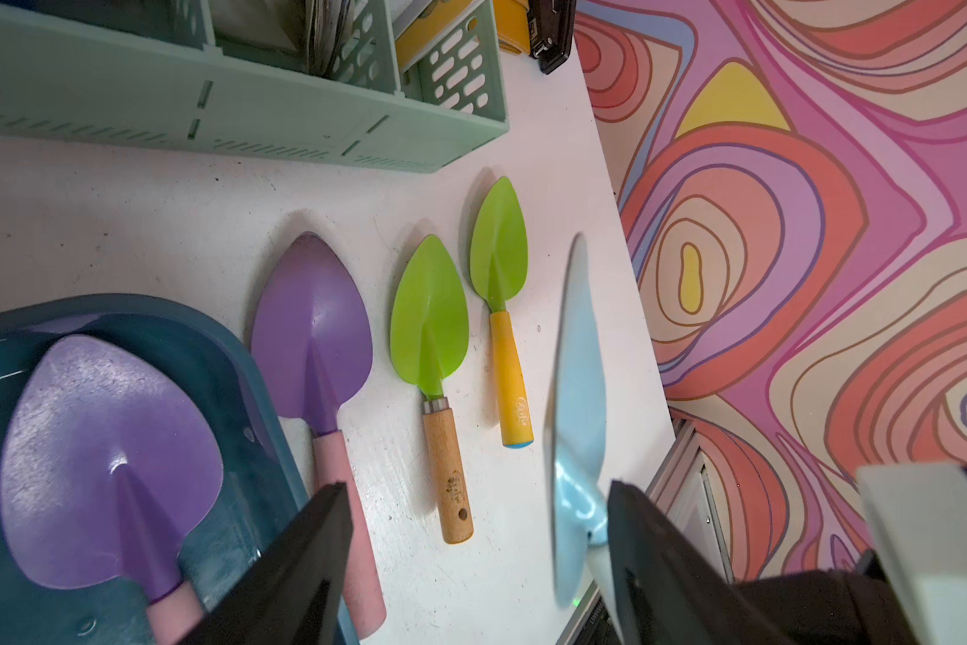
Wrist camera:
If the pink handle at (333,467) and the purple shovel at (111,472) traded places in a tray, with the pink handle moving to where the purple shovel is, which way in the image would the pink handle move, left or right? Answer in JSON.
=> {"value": "left"}
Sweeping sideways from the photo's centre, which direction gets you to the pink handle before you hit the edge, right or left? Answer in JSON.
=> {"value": "left"}
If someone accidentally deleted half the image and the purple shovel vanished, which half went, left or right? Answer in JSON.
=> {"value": "left"}
